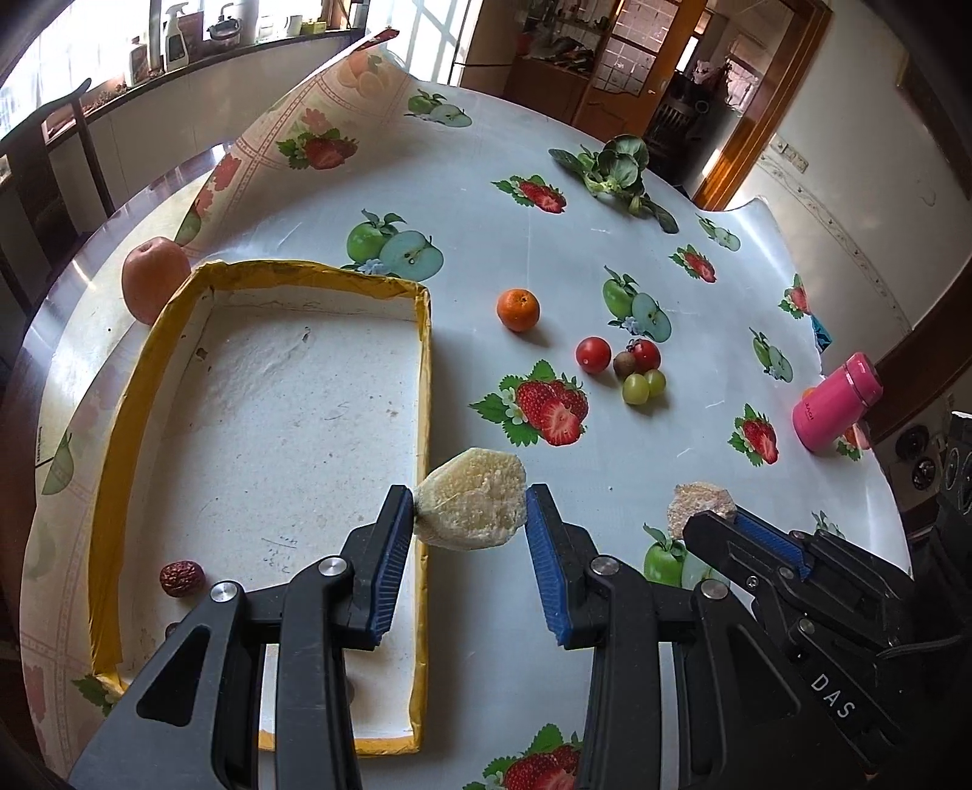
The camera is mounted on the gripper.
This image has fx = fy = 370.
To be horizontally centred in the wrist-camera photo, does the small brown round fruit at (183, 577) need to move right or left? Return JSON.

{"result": "right"}

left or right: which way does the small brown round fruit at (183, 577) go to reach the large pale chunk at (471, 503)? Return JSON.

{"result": "right"}

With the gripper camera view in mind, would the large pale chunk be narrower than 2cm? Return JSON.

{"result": false}

